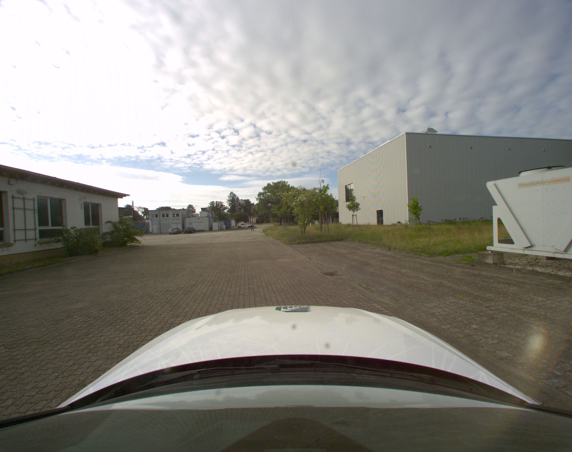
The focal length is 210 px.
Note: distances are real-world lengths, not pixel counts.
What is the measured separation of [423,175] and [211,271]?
36.3 meters

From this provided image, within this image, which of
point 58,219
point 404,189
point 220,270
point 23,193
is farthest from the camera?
point 404,189

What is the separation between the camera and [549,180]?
5.08 meters

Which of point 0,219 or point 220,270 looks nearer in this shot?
point 220,270

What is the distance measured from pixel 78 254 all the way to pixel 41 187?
368 cm

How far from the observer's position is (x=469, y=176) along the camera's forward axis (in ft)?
116

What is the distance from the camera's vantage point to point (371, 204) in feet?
140

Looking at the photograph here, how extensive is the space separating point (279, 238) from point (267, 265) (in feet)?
32.6

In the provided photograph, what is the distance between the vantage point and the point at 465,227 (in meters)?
14.7

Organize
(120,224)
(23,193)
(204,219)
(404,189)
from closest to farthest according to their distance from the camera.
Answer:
(23,193) < (120,224) < (404,189) < (204,219)

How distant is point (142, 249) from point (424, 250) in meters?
17.4

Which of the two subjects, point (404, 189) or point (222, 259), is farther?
point (404, 189)

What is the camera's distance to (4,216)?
926cm

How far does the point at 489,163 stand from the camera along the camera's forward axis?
36.0 meters

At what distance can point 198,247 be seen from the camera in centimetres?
1532

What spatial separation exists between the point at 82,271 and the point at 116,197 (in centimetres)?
1097

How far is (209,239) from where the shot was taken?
23.7 meters

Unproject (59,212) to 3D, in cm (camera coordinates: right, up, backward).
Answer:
(-1286, 66, -1191)

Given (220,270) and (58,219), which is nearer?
(220,270)

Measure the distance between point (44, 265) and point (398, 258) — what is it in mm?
14653

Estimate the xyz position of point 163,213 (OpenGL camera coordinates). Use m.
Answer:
(-31.45, 2.79, -53.32)

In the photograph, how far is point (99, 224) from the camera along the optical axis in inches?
590

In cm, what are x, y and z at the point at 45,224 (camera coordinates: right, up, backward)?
(-1271, 1, -1114)
